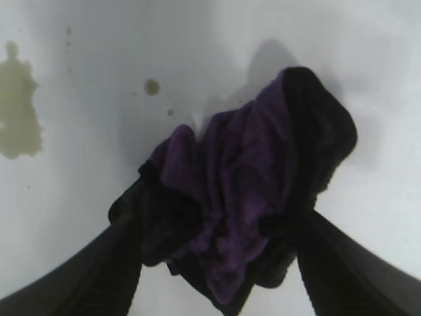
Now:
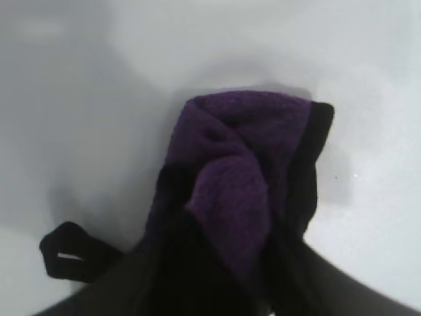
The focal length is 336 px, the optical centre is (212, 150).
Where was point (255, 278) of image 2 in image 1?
on the gripper
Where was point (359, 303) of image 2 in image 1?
on the gripper
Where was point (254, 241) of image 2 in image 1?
on the gripper
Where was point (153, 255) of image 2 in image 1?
on the gripper
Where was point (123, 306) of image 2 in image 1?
on the gripper
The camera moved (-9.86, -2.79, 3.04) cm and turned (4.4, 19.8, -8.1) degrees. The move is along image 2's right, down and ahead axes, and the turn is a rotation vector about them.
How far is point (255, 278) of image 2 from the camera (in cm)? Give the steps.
In image 1: it moves with the camera, so can't triangulate
Depth by eye ≈ 10.0 cm
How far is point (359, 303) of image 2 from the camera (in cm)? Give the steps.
In image 1: it moves with the camera, so can't triangulate
Depth by eye ≈ 6.6 cm
